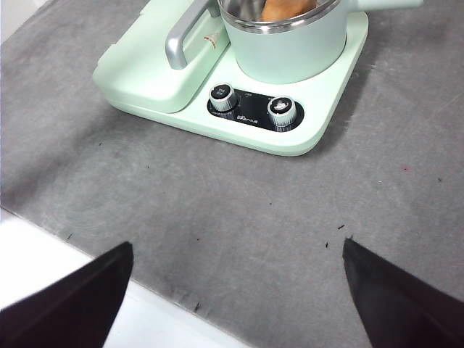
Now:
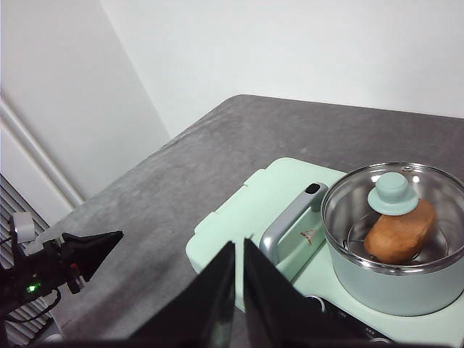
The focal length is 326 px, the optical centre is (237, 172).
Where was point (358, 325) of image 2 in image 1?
[261, 99]
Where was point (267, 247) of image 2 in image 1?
[173, 49]
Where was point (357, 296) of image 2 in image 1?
[259, 77]
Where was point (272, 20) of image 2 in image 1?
out of view
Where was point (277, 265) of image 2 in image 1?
[185, 67]
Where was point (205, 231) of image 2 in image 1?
[108, 61]
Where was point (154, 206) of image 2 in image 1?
[47, 68]
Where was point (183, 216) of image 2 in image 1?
[83, 69]
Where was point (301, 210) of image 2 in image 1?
[201, 10]
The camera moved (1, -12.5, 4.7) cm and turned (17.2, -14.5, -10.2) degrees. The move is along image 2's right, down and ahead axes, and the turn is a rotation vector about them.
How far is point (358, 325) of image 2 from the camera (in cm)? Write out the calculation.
In image 1: (261, 99)
Lens distortion: small
With the camera's turn undone = (261, 99) rotated by (-17.2, 14.5, 10.2) degrees = (351, 210)
Disparity in y = 210 − 325 = -115 px
Pixels from centre = 210 − 172 = 38 px
Depth = (focal length × move down − pixels from centre × move ahead) ÷ disparity = (326 × (-12.5) − 38 × 4.7) ÷ (-115) = (-4075 − 178.6) ÷ (-115) = -4253.6 ÷ (-115) = 37.0 cm
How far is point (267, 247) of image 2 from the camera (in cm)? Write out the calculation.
In image 1: (173, 49)
Lens distortion: small
With the camera's turn undone = (173, 49) rotated by (-17.2, 14.5, 10.2) degrees = (271, 151)
Disparity in y = 151 − 247 = -96 px
Pixels from centre = 151 − 172 = -21 px
Depth = (focal length × move down − pixels from centre × move ahead) ÷ disparity = (326 × (-12.5) − (-21) × 4.7) ÷ (-96) = (-4075 − (-98.7)) ÷ (-96) = -3976.3 ÷ (-96) = 41.4 cm
